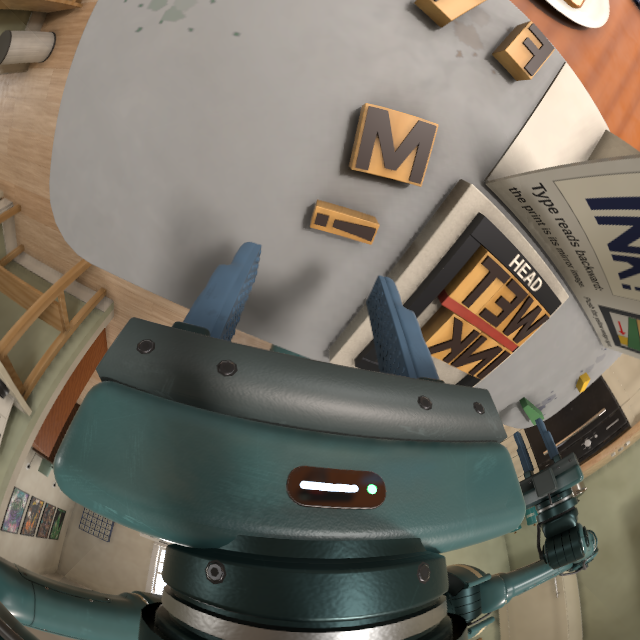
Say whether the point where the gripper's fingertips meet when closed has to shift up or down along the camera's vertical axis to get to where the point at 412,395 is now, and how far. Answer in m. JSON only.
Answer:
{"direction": "down", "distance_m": 0.045}

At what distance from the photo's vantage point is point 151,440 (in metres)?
0.04

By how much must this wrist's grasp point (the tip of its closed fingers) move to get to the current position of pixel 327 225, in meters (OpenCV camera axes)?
(0.007, -0.046, 0.048)

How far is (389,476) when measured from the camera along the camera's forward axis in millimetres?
48

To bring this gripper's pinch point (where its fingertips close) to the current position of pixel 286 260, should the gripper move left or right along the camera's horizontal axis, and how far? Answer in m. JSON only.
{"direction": "left", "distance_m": 0.028}

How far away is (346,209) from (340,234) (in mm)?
22

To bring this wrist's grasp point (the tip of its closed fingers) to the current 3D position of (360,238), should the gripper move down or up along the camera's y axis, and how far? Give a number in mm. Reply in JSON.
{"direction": "up", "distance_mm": 37}

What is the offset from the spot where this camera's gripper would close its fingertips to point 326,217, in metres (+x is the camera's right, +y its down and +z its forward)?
(0.006, -0.050, 0.041)

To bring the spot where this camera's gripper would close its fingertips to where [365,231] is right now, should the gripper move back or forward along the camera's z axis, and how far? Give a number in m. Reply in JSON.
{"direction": "forward", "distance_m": 0.047}

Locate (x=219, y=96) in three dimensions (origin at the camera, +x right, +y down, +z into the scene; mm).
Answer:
(-75, -167, 149)

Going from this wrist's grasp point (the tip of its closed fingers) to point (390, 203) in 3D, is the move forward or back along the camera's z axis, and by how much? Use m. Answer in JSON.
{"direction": "forward", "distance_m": 0.054}

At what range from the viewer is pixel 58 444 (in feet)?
5.80

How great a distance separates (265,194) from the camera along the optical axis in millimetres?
202

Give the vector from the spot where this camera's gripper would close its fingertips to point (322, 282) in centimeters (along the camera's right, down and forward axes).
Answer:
(0.4, -1.0, 10.3)

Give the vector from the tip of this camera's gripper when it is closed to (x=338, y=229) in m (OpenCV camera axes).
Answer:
(0.016, -0.043, 0.049)

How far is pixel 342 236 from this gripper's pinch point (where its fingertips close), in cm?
8.9

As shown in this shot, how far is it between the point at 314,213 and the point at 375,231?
0.05 metres

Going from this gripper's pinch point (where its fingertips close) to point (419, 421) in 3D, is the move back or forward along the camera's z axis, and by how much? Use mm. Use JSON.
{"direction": "back", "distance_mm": 89}

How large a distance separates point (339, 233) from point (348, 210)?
0.070ft

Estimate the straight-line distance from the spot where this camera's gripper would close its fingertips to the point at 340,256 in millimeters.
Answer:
94
